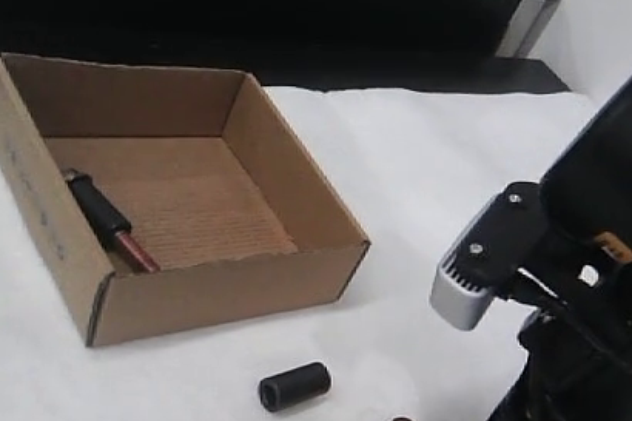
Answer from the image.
Input: Across, is the box bigger than 8 cm? Reply YES or NO.
Output: YES
